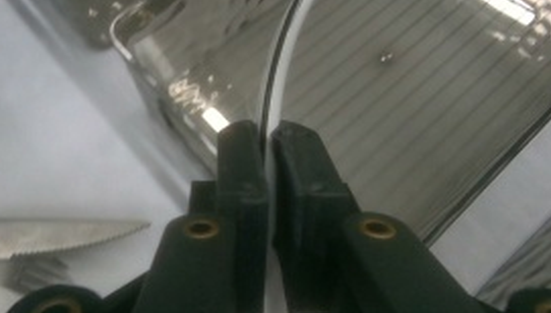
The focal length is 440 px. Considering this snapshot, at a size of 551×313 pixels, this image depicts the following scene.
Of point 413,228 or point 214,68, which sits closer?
point 413,228

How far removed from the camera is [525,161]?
0.26 m

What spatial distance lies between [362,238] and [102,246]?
0.19 metres

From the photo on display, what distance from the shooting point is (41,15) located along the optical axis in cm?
27.1

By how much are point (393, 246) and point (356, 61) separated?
0.713 ft

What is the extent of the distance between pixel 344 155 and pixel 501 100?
0.10 meters

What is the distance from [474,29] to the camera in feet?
0.93

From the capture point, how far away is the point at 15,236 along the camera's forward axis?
210 millimetres

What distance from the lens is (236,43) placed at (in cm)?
27.0

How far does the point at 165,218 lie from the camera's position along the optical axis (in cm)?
23.5

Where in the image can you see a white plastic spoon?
(281, 55)

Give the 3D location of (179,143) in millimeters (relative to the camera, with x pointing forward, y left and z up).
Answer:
(248, 55, 8)

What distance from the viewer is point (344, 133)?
256 mm

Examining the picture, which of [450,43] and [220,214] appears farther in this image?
[450,43]

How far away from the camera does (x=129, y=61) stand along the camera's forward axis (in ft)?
0.59

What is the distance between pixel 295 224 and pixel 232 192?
1.2 centimetres

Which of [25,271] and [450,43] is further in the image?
[450,43]

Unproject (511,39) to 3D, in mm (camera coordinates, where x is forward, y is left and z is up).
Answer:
(284, -144, 72)
